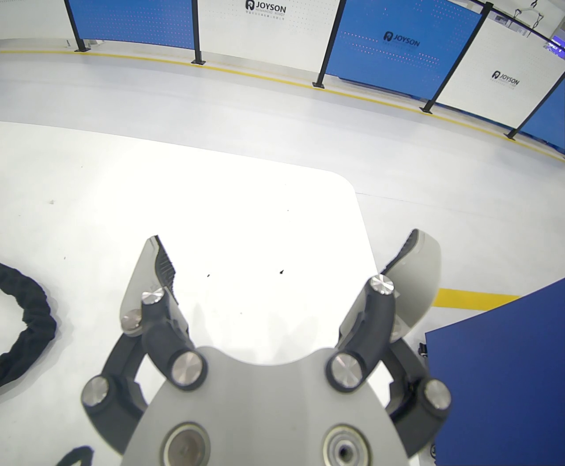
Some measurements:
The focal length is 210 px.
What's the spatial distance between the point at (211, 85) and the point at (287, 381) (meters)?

Around 2.569 m

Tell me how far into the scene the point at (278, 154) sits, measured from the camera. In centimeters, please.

Around 155.5 cm

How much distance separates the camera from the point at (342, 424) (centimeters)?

Around 4.9 cm

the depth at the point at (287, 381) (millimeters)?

Around 57 mm

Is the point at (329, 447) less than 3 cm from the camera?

No

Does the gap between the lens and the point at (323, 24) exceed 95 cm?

Yes

